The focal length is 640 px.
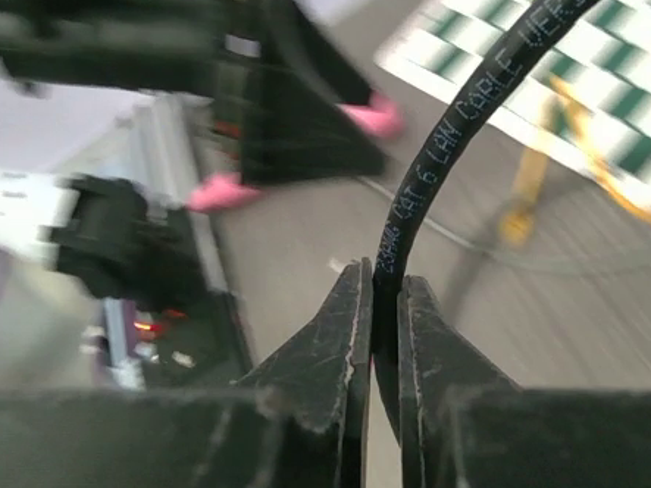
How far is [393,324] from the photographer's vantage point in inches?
4.71

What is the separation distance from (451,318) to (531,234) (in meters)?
0.089

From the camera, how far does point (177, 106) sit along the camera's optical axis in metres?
0.802

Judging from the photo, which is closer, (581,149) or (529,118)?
(581,149)

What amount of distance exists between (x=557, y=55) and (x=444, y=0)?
6.32 inches

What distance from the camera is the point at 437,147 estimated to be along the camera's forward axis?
0.102 metres

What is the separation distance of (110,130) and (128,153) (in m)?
0.070

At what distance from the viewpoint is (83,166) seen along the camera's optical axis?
2.764 feet

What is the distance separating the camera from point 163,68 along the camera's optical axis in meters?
0.325

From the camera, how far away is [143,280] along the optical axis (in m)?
0.580

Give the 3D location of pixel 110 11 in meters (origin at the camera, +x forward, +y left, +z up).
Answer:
(0.316, 0.103, 0.113)

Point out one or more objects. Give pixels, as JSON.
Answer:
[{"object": "black cable", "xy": [476, 103]}]

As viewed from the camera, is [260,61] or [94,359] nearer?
[260,61]

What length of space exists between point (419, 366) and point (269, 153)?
0.245 meters

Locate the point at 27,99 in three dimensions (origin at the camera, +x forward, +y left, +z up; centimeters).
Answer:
(79.6, 35.4, 17.5)

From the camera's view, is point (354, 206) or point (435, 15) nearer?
point (354, 206)

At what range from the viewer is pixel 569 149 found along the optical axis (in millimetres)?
491

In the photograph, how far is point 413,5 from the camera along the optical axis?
66.8cm
